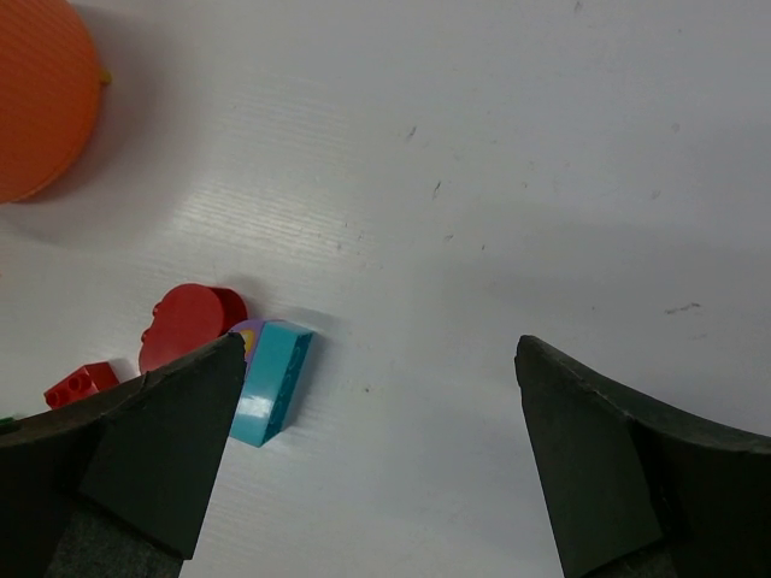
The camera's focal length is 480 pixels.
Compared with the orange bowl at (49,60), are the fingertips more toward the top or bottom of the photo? bottom
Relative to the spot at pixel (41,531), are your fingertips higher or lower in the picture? higher
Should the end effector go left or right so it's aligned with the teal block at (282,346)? left
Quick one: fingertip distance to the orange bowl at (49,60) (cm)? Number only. 24.0
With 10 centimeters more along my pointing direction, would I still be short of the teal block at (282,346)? no
